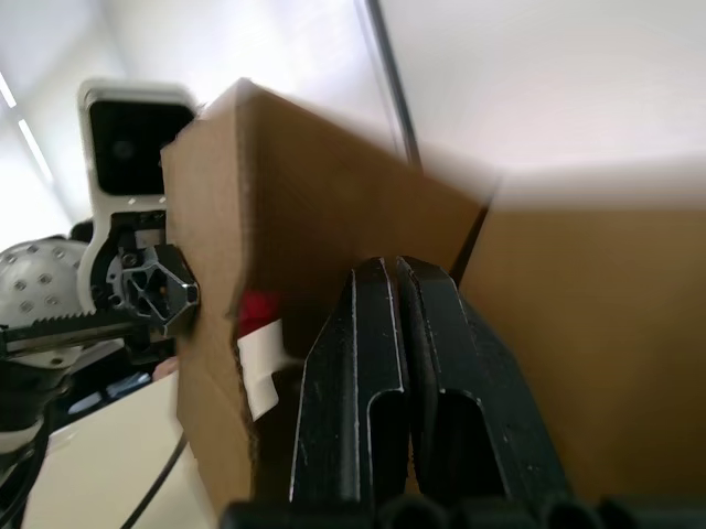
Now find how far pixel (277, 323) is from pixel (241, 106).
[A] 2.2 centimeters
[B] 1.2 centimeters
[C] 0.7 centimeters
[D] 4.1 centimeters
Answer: [D]
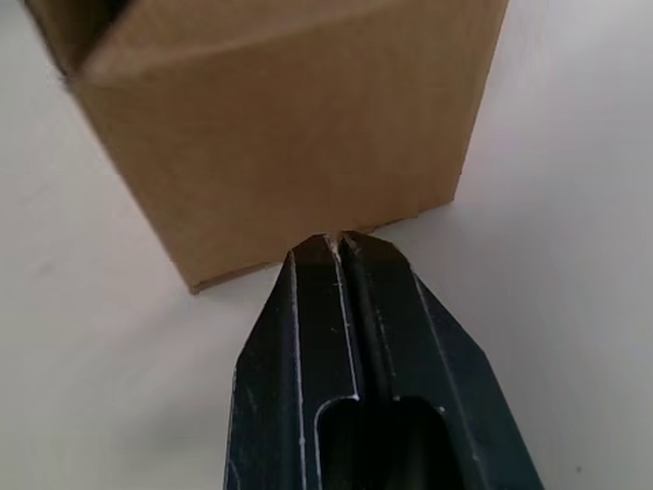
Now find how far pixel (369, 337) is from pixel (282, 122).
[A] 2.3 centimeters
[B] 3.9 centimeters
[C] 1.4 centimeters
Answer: [B]
